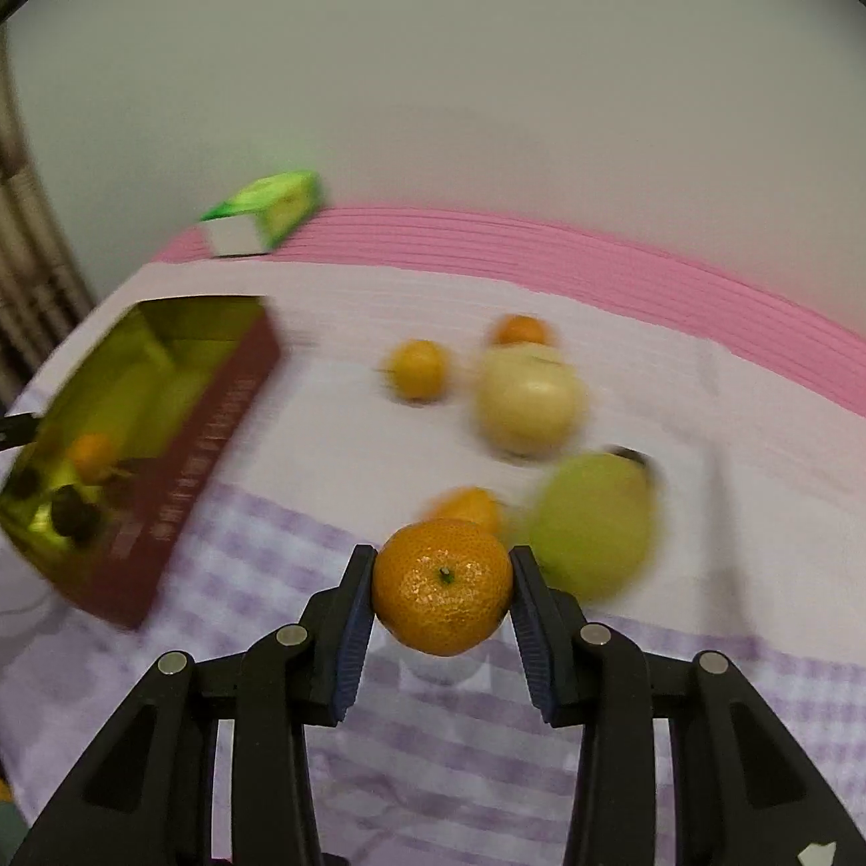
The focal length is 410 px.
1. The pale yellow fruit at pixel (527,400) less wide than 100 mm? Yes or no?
Yes
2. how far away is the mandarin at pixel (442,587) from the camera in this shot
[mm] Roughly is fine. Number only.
96
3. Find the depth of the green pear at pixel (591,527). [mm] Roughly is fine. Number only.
140
